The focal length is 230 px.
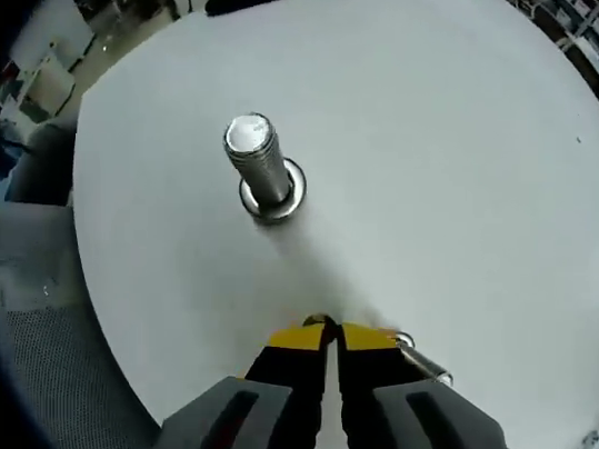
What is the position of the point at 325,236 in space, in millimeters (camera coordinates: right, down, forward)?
(15, 7, 133)

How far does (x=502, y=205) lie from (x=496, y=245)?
3.4 cm

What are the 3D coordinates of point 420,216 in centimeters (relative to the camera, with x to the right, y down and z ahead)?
(7.5, -0.5, 13.2)

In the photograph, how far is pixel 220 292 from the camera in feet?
0.424

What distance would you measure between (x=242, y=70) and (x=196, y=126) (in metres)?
0.065

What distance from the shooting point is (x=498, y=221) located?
5.01 inches

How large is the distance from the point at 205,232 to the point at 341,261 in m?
0.084

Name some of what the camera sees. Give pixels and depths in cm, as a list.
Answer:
- washer [297, 191]: 12.3 cm
- stud [259, 161]: 7.9 cm

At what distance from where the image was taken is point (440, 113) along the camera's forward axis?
0.484 feet

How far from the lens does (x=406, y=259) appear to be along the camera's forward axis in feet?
0.417

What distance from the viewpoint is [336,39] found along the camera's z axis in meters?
0.172

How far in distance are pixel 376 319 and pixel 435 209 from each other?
0.079 m

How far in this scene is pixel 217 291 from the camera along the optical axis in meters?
0.130

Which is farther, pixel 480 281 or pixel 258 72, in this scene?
pixel 258 72

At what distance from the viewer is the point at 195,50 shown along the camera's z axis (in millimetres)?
183

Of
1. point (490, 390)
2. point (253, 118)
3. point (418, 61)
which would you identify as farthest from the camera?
point (418, 61)

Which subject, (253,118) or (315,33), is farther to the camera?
(315,33)

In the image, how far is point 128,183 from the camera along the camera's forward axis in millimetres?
150
